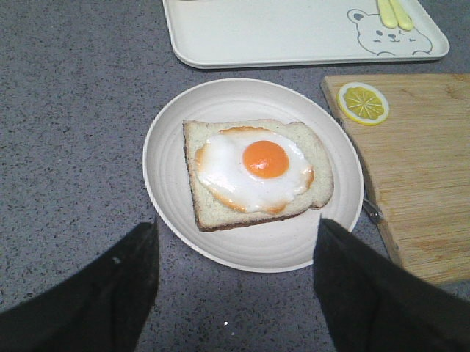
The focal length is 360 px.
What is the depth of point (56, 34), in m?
0.394
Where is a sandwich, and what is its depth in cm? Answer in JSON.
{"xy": [253, 172], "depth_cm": 31.3}
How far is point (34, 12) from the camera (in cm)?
40.7
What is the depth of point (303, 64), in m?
0.438
